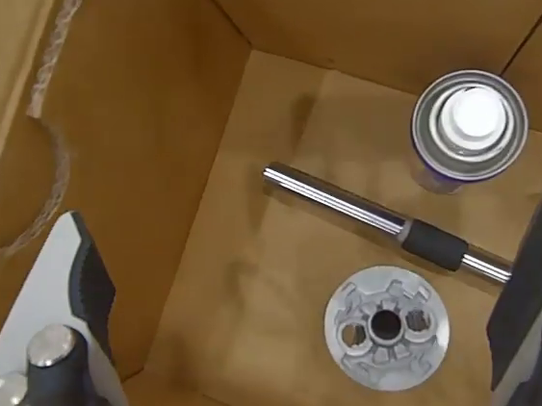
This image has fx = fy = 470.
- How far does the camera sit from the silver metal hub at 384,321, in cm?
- Roughly 22.1 centimetres.
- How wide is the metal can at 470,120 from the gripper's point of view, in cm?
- I'd estimate 4.3 centimetres.
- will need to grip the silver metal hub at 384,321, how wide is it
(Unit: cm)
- Probably around 5.8 centimetres.
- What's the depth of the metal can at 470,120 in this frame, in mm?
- Approximately 165 millimetres.
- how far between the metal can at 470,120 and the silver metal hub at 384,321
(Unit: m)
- 0.108 metres
